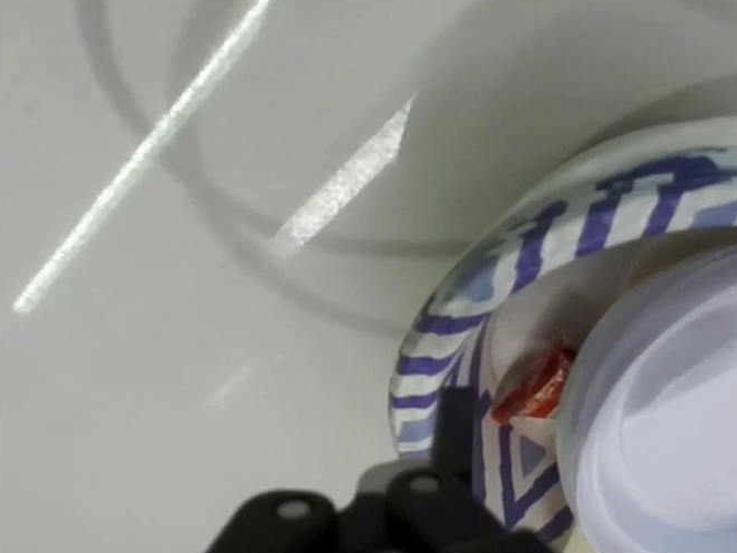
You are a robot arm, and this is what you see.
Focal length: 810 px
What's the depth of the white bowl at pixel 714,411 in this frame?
About 19 cm from the camera.

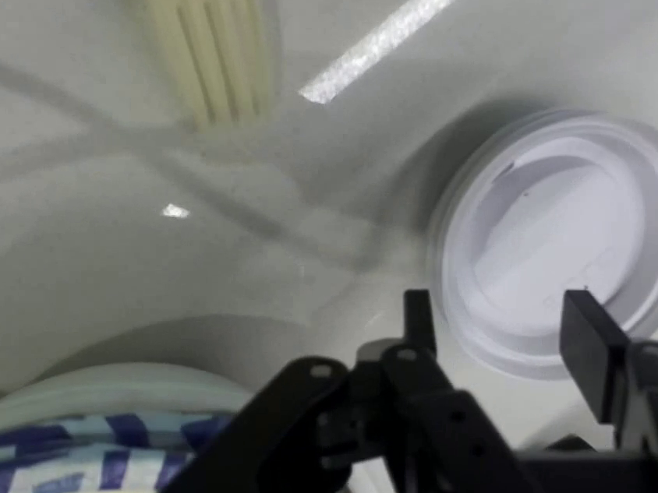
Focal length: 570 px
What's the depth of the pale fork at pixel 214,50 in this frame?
About 16 cm from the camera.

